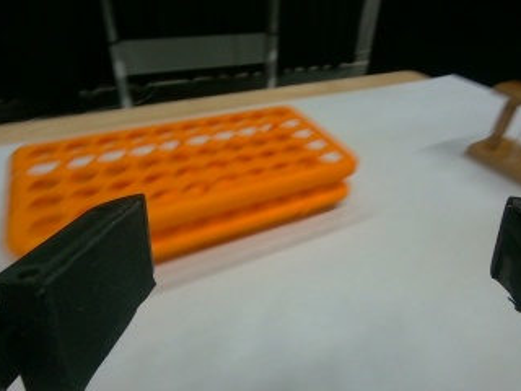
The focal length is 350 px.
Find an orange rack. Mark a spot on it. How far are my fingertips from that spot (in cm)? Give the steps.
Where the fingertips would meet: pixel (320, 216), depth ~ 11.2 cm
Orange rack: pixel (179, 173), depth ~ 26.2 cm
Forward = object depth - fingertip depth = 26.2 - 11.2 = 15.0 cm
Right of the fingertips ~ -9.0 cm
Down from the fingertips ~ -2.3 cm
Total distance = sqrt(forward**2 + right**2 + down**2) = sqrt(15.0**2 + (-9.0)**2 + (-2.3)**2) = 17.6 cm
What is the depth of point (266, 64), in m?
1.849
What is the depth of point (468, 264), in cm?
27.1
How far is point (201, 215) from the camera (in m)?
0.238
